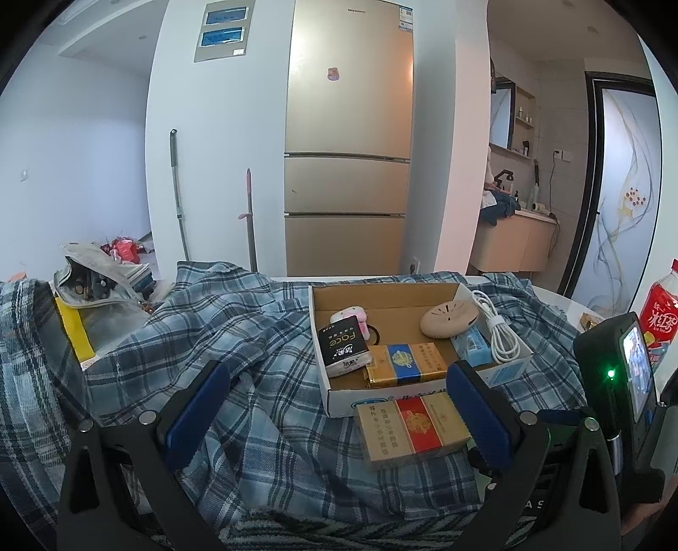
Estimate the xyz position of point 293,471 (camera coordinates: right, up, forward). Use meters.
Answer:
(-0.034, -0.135, 0.153)

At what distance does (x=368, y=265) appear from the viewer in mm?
1189

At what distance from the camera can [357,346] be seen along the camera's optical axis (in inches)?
9.88

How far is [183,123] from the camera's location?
3.662 ft

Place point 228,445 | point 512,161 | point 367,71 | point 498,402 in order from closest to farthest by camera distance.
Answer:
point 498,402
point 228,445
point 367,71
point 512,161

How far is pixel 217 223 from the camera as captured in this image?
4.768ft

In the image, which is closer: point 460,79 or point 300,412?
point 300,412

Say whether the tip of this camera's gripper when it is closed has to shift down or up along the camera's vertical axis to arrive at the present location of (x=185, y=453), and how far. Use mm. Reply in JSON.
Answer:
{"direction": "down", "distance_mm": 18}

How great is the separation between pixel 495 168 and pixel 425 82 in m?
0.83

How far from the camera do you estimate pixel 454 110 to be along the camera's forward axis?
97.3cm

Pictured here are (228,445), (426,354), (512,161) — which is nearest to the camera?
(228,445)

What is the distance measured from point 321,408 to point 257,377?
0.07m

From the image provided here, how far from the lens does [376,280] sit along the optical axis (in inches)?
18.16

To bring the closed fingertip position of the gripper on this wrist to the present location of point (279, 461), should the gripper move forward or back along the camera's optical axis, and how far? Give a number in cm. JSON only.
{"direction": "forward", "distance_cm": 2.9}

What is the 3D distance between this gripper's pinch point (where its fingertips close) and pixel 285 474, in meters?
0.11

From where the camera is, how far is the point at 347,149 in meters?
0.94

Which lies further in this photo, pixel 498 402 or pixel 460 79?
pixel 460 79

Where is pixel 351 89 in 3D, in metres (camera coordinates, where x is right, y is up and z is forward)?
(0.050, 0.779, 0.816)

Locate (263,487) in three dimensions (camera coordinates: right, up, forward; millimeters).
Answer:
(-56, -150, 145)

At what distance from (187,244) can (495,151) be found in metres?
2.26

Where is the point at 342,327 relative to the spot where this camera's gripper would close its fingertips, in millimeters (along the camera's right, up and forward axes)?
(4, -10, 153)

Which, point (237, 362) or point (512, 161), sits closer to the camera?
point (237, 362)

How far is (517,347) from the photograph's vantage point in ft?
0.80

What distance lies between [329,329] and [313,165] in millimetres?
846

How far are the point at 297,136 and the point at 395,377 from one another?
3.129 ft

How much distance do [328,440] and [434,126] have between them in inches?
58.98

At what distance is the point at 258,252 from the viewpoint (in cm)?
158.9
